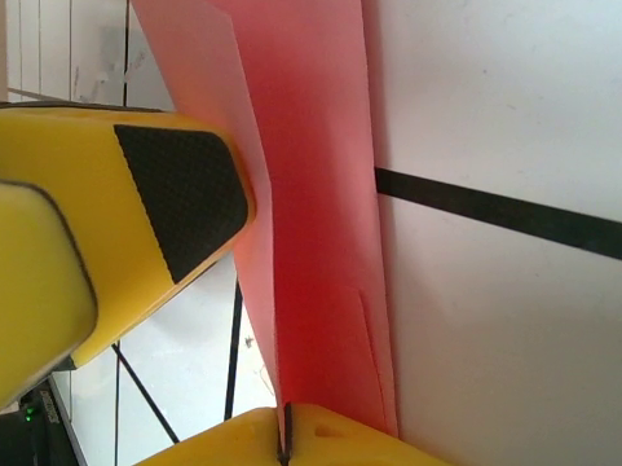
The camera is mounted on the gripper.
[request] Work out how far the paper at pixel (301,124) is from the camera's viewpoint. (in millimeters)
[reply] 93 millimeters
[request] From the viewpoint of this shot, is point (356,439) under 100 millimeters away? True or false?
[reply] True
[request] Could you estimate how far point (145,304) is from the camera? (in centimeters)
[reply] 8.7 centimeters
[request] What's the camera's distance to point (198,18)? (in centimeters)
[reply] 10.0 centimeters
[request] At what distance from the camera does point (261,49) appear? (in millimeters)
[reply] 95 millimeters
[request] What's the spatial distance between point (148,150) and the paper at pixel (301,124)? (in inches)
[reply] 1.1 inches
